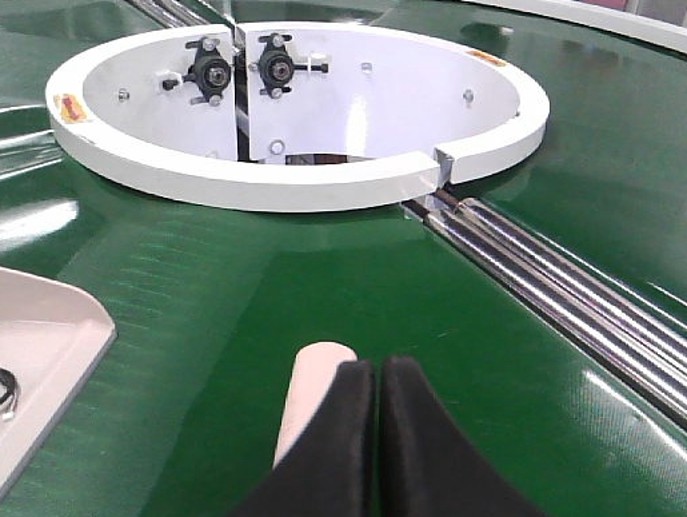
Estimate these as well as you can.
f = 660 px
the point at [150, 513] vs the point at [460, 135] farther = the point at [460, 135]
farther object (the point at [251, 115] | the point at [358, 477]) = the point at [251, 115]
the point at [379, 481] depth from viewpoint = 123mm
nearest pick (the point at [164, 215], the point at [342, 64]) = the point at [164, 215]
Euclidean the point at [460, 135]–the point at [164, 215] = 577mm
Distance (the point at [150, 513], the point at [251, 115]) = 865mm
